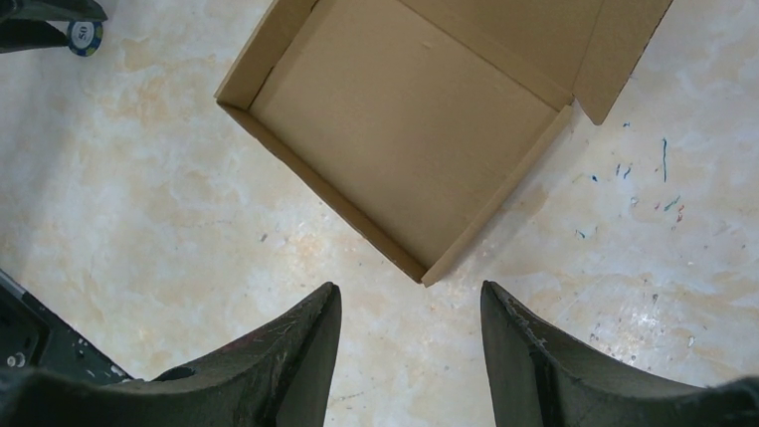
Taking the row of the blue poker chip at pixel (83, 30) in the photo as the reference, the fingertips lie below it.
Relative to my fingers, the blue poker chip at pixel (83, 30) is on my left.
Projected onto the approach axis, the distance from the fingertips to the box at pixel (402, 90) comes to 18.0cm.
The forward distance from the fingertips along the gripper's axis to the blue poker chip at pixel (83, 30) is 29.9cm.
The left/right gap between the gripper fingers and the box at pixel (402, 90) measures 0.9cm to the left.
